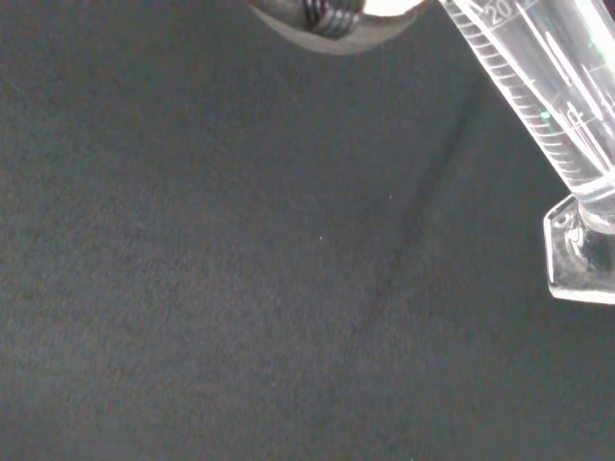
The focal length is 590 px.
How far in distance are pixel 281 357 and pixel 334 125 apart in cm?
11.8

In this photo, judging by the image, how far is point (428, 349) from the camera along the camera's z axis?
1.010ft

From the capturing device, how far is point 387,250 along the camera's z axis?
0.292 meters

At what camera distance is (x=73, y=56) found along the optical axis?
24.8 cm

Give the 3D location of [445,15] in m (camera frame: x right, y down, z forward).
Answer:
(0.062, -0.100, 0.273)

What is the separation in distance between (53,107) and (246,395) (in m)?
0.161

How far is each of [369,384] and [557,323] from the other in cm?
10.8

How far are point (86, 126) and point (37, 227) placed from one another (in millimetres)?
49

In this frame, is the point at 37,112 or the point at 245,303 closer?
the point at 37,112

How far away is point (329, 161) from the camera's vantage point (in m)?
0.277

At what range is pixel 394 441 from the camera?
31.6 centimetres

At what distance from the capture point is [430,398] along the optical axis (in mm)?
314

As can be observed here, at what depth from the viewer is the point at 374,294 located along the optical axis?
0.296 m

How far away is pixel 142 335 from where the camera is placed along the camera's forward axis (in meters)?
0.278

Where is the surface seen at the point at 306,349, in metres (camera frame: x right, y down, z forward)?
(-0.002, 0.059, 0.295)

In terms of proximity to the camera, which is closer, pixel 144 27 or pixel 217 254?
pixel 144 27

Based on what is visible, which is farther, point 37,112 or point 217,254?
point 217,254
